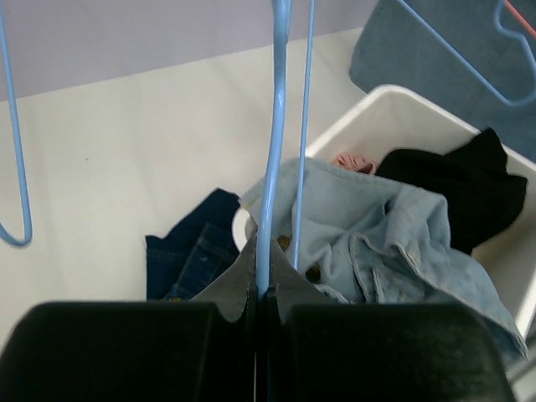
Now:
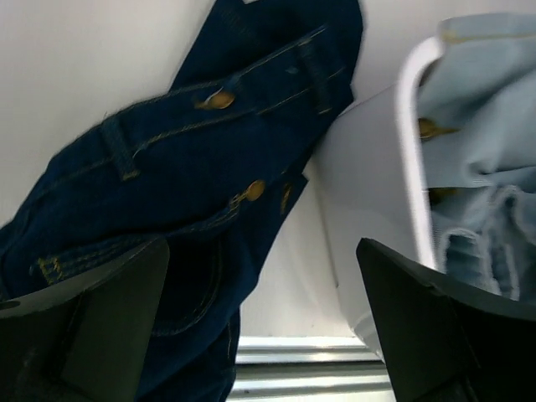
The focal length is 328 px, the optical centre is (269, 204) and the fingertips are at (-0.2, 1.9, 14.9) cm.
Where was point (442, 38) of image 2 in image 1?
[242, 207]
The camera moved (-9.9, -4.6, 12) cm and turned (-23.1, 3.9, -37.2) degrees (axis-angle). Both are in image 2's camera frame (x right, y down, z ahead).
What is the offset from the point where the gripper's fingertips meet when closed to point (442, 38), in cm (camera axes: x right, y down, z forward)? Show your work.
Match in image 1: (242, 207)
Lens distortion: small
Corrected for the turn = (242, 207) rotated by (23.1, -3.9, 37.2) degrees = (266, 50)
Shift in x = 266 - 442 = -176 px
Pixels from centre = 266 - 269 = -3 px
Depth = (focal length * move right - pixels from centre * move ahead) / shift = (328 * (-9.9) - (-3) * 12) / (-176) = (-3247.2 - (-36)) / (-176) = -3211.2 / (-176) = 18.2 cm
Right of the camera: about 9.8 cm
Down from the camera: about -9.4 cm
From the fingertips = (right, down, depth) - fingertips = (9.8, -9.4, 18.2) - (-0.2, 1.9, 14.9) = (10.0, -11.3, 3.3) cm
Between the fingers? no
